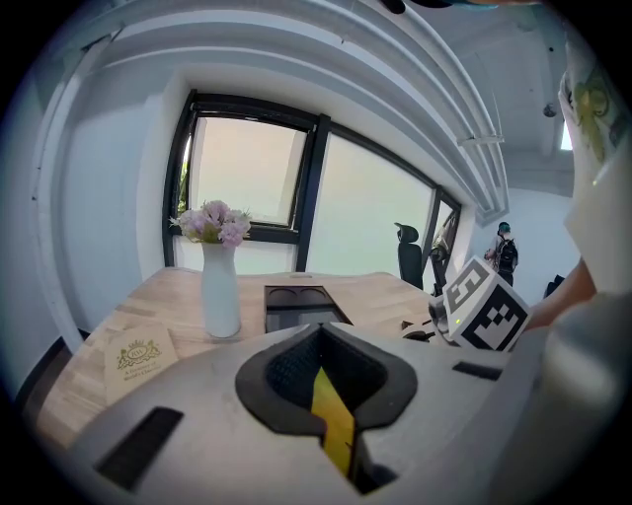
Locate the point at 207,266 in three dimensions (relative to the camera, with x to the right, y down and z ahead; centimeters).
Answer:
(-22.7, 3.1, 26.5)

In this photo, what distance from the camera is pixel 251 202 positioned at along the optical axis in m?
1.031

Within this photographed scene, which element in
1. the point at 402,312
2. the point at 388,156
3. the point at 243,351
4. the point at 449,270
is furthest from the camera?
the point at 449,270

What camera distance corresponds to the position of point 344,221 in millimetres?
1234

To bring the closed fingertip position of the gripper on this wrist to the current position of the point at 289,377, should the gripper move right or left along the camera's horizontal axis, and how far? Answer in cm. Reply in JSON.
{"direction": "left", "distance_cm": 2.3}

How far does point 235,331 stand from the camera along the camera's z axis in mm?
322

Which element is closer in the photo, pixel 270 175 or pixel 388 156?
pixel 270 175

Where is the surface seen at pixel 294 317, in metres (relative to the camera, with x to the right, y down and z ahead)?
(-0.059, 0.164, 0.353)

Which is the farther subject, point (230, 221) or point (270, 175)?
point (270, 175)

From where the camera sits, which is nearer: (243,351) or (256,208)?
(243,351)

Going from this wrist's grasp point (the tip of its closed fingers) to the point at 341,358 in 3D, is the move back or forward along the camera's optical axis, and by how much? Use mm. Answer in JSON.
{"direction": "back", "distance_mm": 36}

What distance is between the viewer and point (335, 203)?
116.2 centimetres

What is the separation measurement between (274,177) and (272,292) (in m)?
0.923

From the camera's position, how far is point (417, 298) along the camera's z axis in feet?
2.303

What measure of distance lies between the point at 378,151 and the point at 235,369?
1.556 metres

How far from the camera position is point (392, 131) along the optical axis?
86.1 centimetres

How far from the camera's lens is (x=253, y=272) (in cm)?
105.4

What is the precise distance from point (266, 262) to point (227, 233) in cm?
88.1

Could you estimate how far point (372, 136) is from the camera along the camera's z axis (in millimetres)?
1010

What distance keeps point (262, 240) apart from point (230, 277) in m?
0.712

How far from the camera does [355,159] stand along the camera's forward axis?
1.121 meters

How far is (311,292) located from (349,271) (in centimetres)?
99.5

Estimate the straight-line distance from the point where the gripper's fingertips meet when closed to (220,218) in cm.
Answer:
26.8

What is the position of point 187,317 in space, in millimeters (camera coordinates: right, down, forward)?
(-370, 185, 320)

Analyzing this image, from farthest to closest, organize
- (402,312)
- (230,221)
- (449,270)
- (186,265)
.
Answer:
(449,270) > (186,265) > (402,312) > (230,221)

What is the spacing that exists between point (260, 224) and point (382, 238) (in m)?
1.173

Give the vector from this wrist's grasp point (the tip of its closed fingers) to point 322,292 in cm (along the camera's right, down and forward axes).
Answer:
(0.6, 8.0, 36.6)
